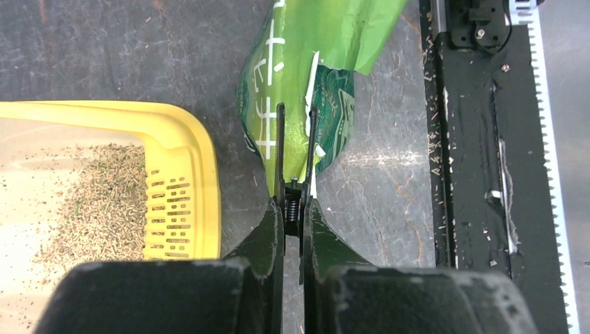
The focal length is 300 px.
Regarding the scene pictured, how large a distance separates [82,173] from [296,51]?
0.349m

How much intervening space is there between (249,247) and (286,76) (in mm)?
137

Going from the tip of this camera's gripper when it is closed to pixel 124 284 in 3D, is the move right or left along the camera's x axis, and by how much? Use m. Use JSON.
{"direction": "left", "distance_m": 0.017}

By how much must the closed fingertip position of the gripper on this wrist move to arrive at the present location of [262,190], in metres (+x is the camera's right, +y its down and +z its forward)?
(-0.045, 0.010, 0.227)

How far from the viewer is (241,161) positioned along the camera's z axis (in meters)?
0.384

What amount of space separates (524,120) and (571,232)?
0.142 meters

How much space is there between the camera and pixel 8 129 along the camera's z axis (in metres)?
0.372

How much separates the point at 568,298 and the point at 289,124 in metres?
0.381

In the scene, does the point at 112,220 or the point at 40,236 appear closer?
the point at 112,220

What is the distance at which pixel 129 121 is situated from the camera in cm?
28.9

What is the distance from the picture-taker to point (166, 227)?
286mm

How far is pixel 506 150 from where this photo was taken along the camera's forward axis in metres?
0.364

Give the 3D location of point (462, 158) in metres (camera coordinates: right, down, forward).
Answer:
(0.200, -0.012, 0.369)

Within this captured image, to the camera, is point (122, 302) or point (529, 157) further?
point (529, 157)

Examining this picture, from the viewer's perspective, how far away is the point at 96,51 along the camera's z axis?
42.2cm

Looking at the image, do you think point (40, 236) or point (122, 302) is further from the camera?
point (40, 236)

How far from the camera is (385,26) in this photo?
233mm

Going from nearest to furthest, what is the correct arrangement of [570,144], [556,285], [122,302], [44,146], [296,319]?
[122,302]
[296,319]
[556,285]
[570,144]
[44,146]

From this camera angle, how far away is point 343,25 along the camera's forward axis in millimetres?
225

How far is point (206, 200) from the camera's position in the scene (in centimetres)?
29.1

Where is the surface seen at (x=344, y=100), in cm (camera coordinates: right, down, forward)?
(4.5, -6.8, 30.4)

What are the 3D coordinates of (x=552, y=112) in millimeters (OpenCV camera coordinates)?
(313, -69, 369)

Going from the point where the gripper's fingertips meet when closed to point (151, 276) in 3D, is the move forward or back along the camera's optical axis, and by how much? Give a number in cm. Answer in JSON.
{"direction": "back", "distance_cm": 11.6}

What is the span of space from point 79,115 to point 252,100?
17.9cm

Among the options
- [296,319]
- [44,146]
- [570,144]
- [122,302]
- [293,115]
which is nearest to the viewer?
[122,302]

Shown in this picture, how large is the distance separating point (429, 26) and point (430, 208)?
0.822 feet

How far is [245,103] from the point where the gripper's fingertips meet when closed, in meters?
0.125
